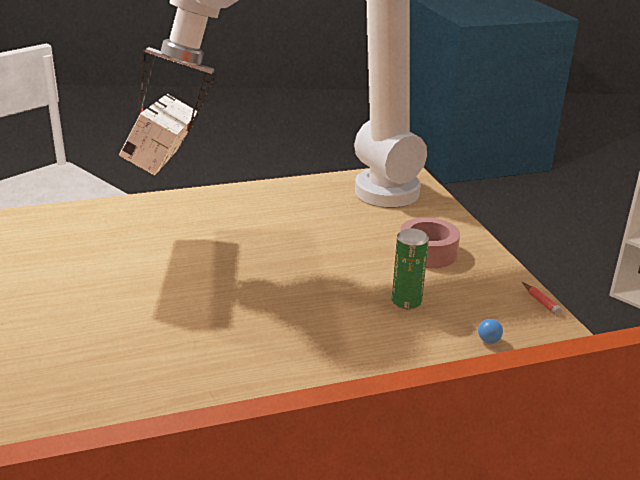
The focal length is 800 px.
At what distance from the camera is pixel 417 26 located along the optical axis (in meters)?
3.681

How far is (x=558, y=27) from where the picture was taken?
3420 millimetres

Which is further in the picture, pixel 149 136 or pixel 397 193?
pixel 397 193

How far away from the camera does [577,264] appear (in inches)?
119.81

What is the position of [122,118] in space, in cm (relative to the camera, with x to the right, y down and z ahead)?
(-104.5, -64.3, 423.1)

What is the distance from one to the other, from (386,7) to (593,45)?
352.4cm

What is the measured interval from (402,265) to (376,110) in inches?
16.90

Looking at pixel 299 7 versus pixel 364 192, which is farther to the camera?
pixel 299 7

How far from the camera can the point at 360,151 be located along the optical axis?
171.8 centimetres

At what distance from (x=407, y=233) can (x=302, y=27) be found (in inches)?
135.24

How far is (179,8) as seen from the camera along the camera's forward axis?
1.334 meters

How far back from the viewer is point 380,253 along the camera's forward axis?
1.537 meters

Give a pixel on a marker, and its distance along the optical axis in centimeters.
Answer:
(543, 299), 138.9 centimeters

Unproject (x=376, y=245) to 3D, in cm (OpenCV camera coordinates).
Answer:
(11.1, 1.1, 156.4)

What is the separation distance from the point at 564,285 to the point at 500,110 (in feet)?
3.181

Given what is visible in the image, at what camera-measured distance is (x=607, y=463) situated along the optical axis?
724 mm

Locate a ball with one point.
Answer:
[490,331]

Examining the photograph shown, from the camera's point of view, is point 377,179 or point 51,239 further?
point 377,179

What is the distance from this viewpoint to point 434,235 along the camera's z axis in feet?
5.132
